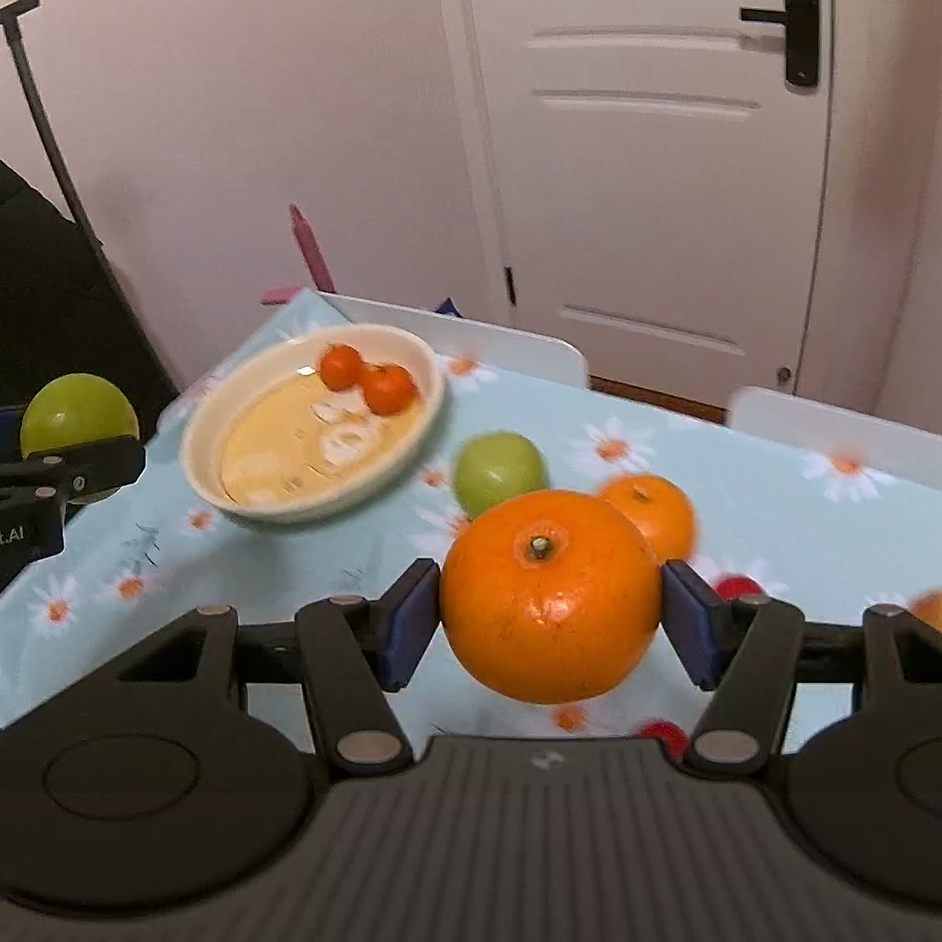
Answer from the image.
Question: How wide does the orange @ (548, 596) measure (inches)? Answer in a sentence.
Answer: Width-wise, the orange @ (548, 596) comes in at 1.9 inches.

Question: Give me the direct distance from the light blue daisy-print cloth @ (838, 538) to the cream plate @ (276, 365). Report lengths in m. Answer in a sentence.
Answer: Measured point to point, the light blue daisy-print cloth @ (838, 538) and the cream plate @ (276, 365) are 0.432 metres apart.

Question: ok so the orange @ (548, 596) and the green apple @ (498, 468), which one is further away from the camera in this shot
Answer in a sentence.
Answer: Between the orange @ (548, 596) and the green apple @ (498, 468), the greater distance from the camera belongs to the green apple.

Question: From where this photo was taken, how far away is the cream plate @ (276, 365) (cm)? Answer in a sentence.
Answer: The cream plate @ (276, 365) has a depth from the camera of 46.5 centimetres.

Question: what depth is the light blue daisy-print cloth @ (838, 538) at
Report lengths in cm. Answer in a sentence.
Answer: The depth of the light blue daisy-print cloth @ (838, 538) is 31.5 centimetres.

